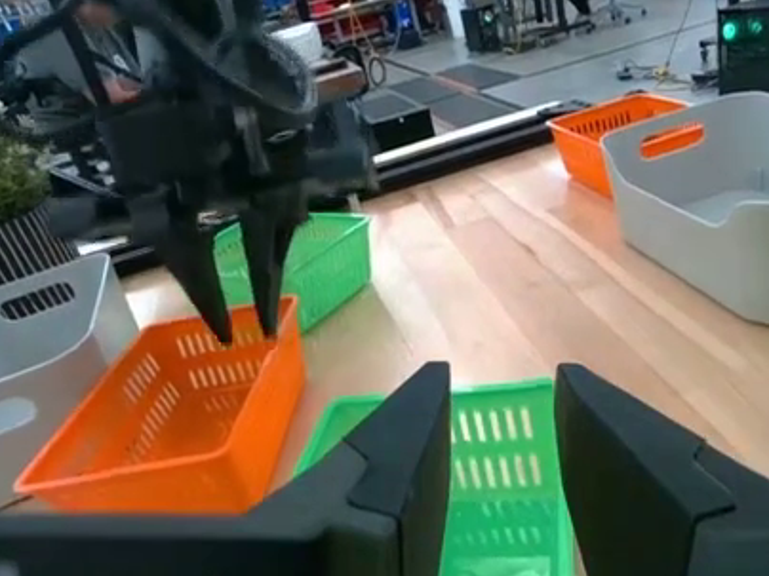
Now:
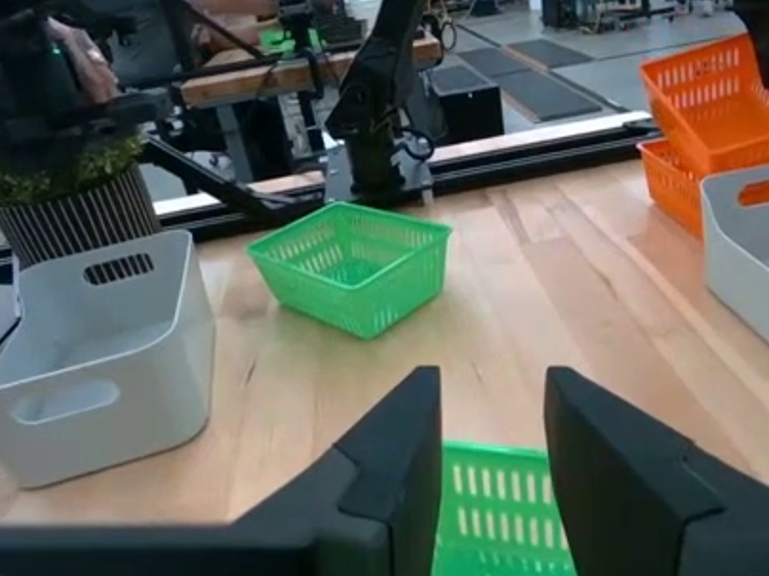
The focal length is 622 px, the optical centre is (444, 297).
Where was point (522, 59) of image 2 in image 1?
[451, 85]
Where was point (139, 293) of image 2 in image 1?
[61, 320]
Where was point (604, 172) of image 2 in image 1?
[523, 157]
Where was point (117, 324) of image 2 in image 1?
[41, 357]
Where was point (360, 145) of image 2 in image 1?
[279, 157]
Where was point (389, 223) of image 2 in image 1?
[310, 222]
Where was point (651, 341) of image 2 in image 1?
[574, 293]
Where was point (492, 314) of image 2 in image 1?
[420, 294]
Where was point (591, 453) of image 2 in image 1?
on the gripper
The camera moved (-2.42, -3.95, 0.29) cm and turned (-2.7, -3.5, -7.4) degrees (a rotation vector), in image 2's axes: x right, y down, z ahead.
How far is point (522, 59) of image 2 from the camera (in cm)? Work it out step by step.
Same point in image 1: (451, 85)
Lens distortion: small
Corrected for the turn = (451, 85) rotated by (2.7, 3.5, 7.4) degrees = (519, 56)
Disparity in x = 519 - 522 = -3 px, too small to triangulate
Depth by eye ~ 498.8 cm
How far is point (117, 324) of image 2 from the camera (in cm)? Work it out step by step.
Same point in image 1: (41, 357)
Lens distortion: small
Corrected for the turn = (41, 357) rotated by (2.7, 3.5, 7.4) degrees = (91, 278)
Disparity in y = 278 - 324 = -46 px
Pixels from centre = 278 - 297 = -19 px
Depth = (focal length * move down - pixels from centre * move ahead) / disparity = (622 * (-3.95) - (-19) * 0.29) / (-46) = (-2456.9 - (-5.51)) / (-46) = -2451.39 / (-46) = 53.3 cm
